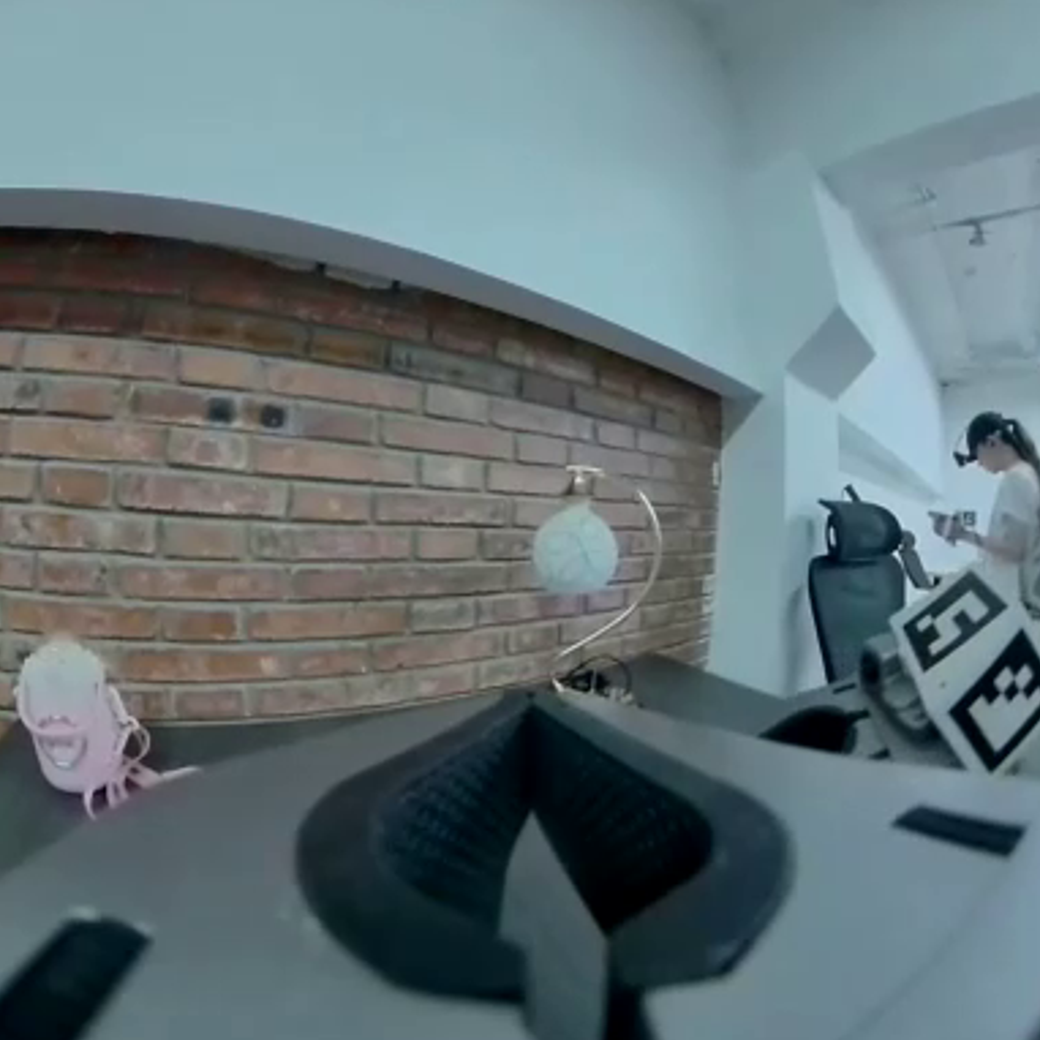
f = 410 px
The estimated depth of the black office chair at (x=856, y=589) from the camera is 86.1 cm.
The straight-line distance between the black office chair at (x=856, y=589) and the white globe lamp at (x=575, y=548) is 81.3 cm.
